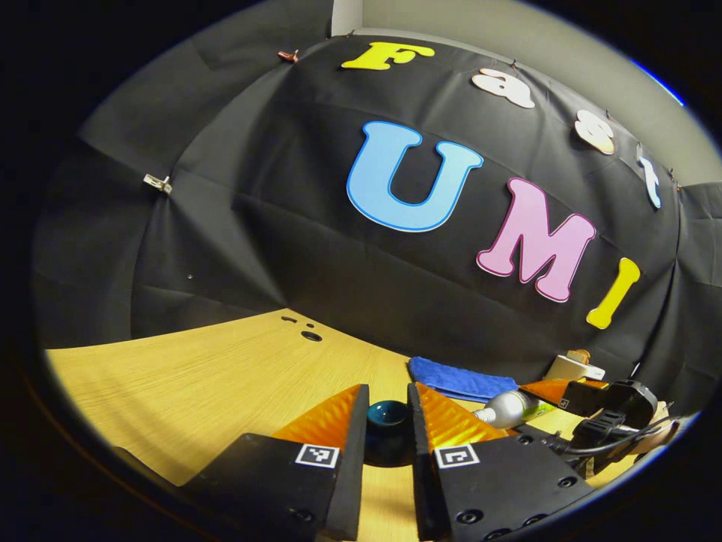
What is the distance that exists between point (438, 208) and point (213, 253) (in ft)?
2.17

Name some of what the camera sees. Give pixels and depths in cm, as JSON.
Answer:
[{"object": "blue cloth", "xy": [460, 379], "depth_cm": 50.1}, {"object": "dark blue lid", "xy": [388, 427], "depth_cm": 9.6}]

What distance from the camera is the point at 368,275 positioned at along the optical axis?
2.196 ft

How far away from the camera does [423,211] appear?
612mm

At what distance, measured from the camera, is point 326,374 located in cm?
40.9

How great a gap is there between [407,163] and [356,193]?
172mm

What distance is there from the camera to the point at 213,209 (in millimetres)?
614

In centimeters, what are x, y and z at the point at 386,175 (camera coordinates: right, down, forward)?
(6.4, -29.6, 61.9)

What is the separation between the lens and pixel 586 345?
53.6 centimetres

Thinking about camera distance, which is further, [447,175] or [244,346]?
[447,175]

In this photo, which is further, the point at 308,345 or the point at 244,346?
the point at 308,345

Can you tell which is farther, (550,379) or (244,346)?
(550,379)

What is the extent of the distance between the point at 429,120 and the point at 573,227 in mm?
599

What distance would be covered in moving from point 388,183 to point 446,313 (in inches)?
17.28

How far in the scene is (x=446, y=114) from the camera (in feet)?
1.94

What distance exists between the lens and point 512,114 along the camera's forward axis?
55.4cm

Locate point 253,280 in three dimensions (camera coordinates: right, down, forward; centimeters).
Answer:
(-33.4, 3.1, 70.4)

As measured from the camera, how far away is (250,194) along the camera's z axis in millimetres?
655
